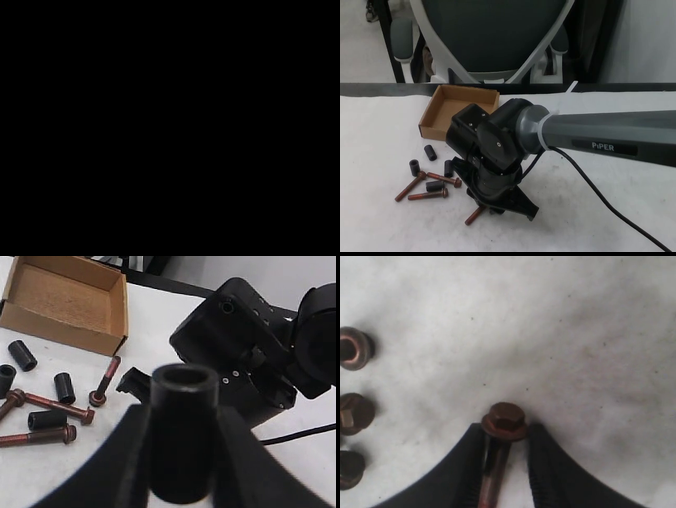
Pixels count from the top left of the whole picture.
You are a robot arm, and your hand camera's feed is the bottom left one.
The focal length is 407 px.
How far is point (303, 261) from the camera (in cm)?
111.3
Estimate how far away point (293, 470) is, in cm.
53.7
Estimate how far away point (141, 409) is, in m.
0.11
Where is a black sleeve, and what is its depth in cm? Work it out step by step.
Pixel: (182, 441)
Edge pixels: (177, 504), (186, 364)
Span in pixels = √((186 - 177)² + (504 - 364)²) = 140 px
Actual span ≈ 3.7 cm
Depth = focal length · actual span / span in pixels = 407 · 3.7 / 140 = 10.8 cm
